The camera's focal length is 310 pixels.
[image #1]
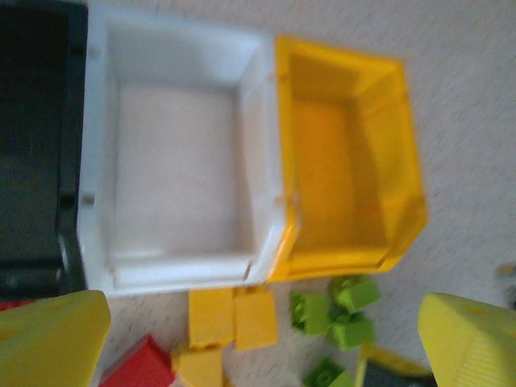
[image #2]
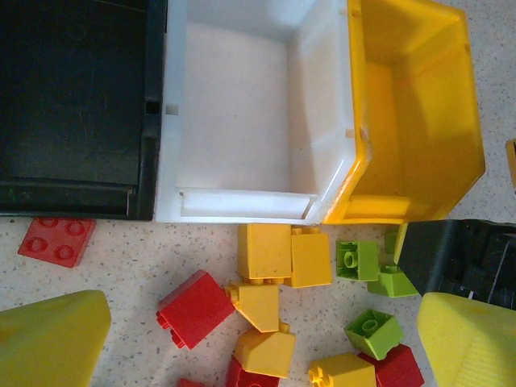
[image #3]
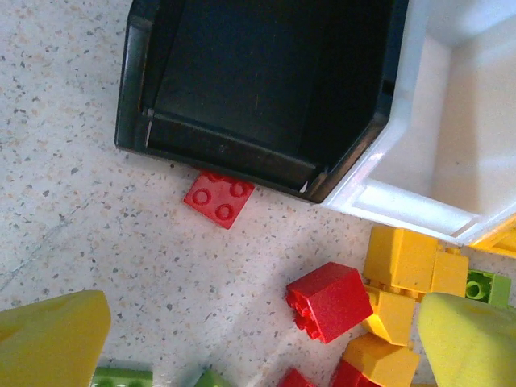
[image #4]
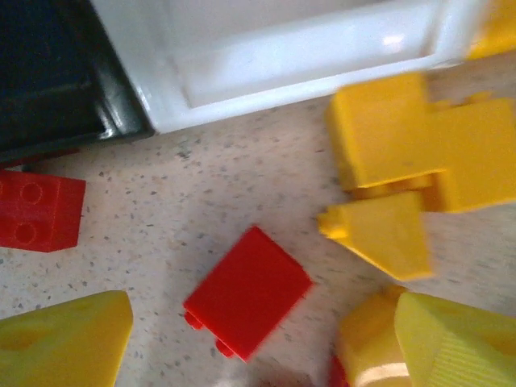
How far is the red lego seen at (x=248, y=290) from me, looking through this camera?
About 11.3 centimetres from the camera.

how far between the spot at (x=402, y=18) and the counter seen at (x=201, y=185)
Around 10.3 centimetres.

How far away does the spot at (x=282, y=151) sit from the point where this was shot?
Around 14.6 centimetres.

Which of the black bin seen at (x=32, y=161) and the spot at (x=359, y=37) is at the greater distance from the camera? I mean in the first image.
The spot at (x=359, y=37).

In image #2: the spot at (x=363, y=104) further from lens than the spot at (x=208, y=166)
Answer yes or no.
No

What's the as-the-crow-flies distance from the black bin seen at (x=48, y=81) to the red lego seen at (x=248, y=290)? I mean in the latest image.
Best guess: 9.7 centimetres.

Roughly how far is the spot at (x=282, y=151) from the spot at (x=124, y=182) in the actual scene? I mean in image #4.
My estimate is 7.6 centimetres.

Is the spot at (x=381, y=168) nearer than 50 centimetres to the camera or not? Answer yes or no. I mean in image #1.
Yes

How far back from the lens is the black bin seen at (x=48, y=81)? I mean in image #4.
That's 10.1 centimetres.

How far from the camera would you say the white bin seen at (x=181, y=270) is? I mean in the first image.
The white bin seen at (x=181, y=270) sits about 21.8 centimetres away.

